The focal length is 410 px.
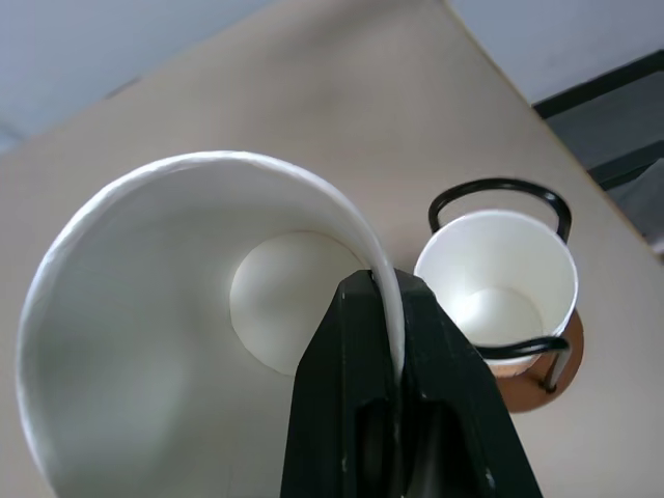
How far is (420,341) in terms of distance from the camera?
0.06 meters

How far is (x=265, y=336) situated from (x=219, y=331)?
15 millimetres

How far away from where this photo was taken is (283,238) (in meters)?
0.13

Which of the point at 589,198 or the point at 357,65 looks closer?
the point at 589,198

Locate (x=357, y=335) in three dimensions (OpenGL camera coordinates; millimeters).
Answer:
(4, -13, -65)

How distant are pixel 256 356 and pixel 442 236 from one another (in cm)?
12.6

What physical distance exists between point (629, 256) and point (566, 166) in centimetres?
8.8

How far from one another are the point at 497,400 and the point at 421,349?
13mm

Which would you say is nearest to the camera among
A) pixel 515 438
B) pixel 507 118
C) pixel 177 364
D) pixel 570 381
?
pixel 515 438

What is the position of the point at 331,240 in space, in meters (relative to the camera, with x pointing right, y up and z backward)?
(0.000, 0.004, -0.126)

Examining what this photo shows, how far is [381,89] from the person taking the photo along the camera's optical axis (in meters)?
0.44

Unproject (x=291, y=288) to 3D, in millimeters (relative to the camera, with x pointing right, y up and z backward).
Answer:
(-13, -12, -134)

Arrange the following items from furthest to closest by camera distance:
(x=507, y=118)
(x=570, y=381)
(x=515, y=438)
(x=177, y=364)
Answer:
(x=507, y=118) > (x=570, y=381) > (x=177, y=364) > (x=515, y=438)

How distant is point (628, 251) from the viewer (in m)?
0.29

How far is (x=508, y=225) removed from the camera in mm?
216

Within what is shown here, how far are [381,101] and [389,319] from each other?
40.5 centimetres

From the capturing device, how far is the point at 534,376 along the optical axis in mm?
269

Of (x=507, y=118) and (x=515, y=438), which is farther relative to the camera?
(x=507, y=118)

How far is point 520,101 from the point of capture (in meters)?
0.37

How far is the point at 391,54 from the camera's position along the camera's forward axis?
0.46 meters

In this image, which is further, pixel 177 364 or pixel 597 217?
pixel 597 217

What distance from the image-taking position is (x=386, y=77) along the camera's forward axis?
0.44 m

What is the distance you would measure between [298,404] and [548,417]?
262 mm
